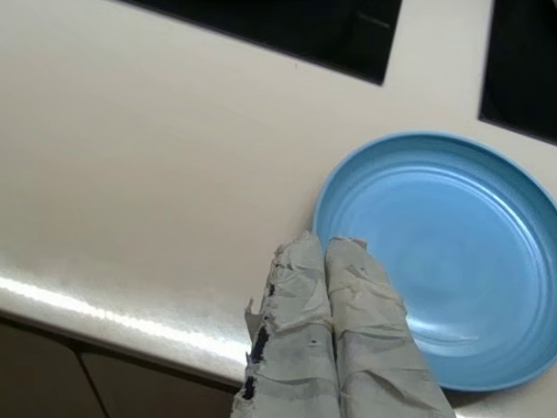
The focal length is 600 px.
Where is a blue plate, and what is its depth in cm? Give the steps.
Location: (462, 227)
Opposite edges: (370, 143), (554, 361)
Apparent size = √((554 - 370)² + (361 - 143)²) = 285 px
True size ≈ 19.5 cm
Distance = focal length × true size / apparent size = 600 × 19.5 / 285 = 41.1 cm
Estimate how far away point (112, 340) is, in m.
0.372
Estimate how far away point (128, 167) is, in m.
0.420
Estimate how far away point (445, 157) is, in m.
0.448
